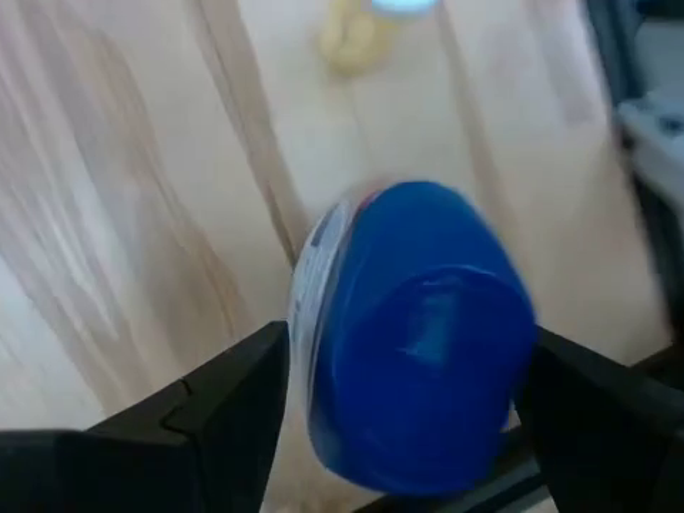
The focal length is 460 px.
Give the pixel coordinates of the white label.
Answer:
[315, 278]

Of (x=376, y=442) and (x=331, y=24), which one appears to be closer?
(x=376, y=442)

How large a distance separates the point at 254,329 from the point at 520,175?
0.382ft

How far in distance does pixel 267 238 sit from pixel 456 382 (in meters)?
0.10

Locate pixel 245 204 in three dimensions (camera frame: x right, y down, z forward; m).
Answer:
(-0.033, -0.018, 0.159)

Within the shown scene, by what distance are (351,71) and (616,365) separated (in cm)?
12.6

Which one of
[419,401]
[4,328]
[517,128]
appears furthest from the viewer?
[517,128]

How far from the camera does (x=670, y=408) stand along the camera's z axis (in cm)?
6.2

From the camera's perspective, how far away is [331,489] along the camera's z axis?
17.6 cm

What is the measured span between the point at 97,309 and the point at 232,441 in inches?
4.15

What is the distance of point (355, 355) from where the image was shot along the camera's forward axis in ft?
0.26

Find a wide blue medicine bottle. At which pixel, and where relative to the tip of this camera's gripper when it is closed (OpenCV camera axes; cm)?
(413, 335), offset (0.0, -0.6, -2.9)

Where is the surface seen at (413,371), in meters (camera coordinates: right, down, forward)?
(0.013, 0.020, 0.081)

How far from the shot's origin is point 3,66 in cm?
14.2

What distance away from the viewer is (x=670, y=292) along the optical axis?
196 mm

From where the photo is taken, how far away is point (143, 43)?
0.15 metres

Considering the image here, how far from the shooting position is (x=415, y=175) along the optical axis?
0.557 feet

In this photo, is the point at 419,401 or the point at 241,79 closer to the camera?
the point at 419,401

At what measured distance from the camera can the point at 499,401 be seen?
8.5cm
